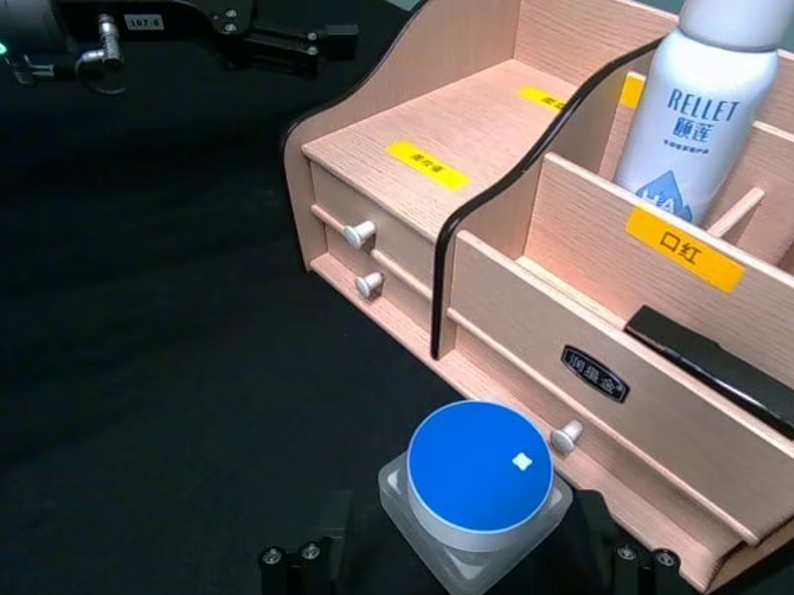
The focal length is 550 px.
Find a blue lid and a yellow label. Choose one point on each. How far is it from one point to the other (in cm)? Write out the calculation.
Blue lid: pixel (480, 466), depth: about 19.9 cm
Yellow label: pixel (647, 228), depth: about 22.7 cm
Offset across the image: about 11.7 cm
Depth offset = 22.7 - 19.9 = 2.8 cm
Total distance = sqrt(offset across the image^2 + depth offset^2) = sqrt(11.7^2 + 2.8^2) = 12.0 cm
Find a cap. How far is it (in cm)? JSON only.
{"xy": [730, 24], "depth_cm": 17.8}
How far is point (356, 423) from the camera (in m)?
0.271
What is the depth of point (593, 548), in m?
0.140
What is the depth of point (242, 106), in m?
0.477
